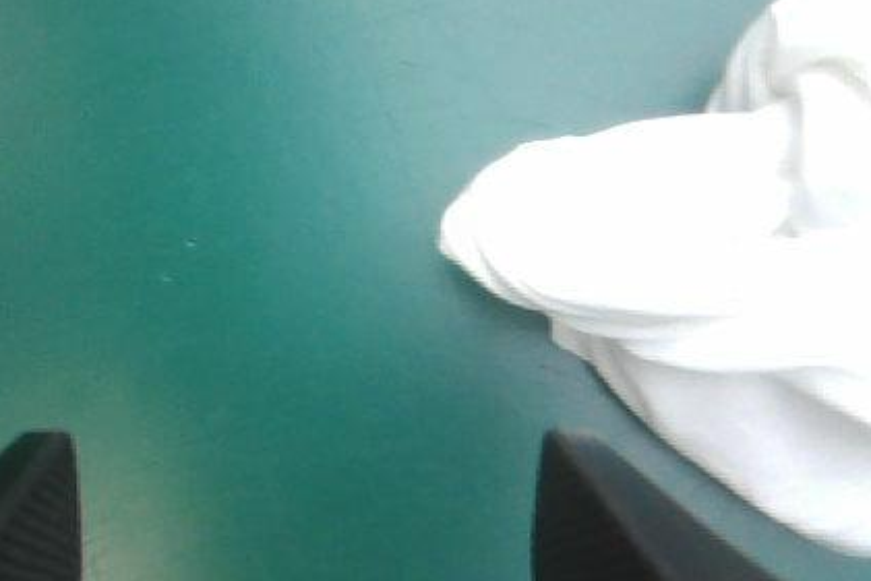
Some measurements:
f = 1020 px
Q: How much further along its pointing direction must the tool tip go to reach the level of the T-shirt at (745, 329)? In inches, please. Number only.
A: 5.6
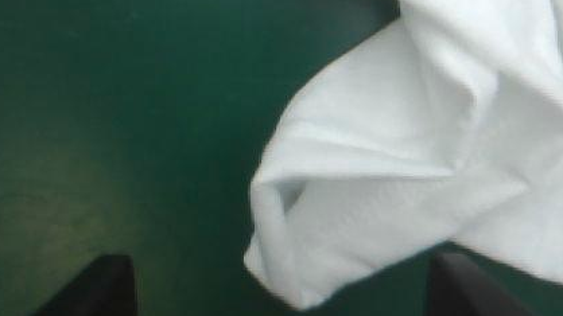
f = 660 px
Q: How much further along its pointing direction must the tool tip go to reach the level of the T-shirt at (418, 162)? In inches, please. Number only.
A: 1.6
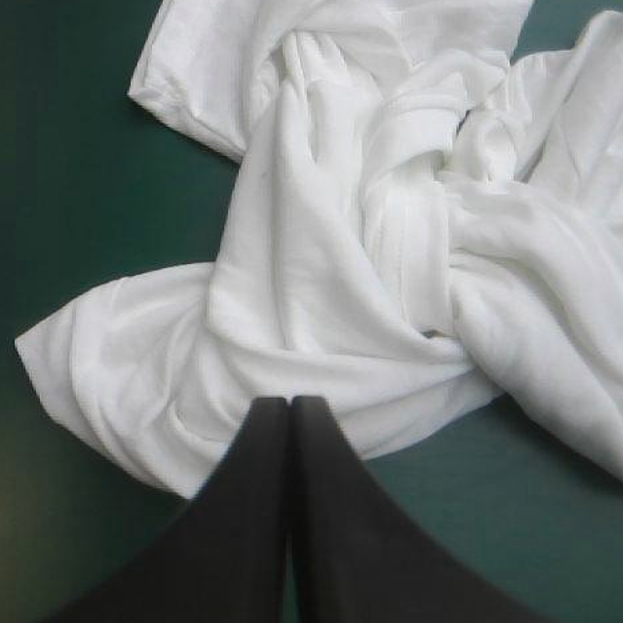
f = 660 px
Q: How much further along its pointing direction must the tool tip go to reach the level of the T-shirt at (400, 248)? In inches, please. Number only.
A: 4.9
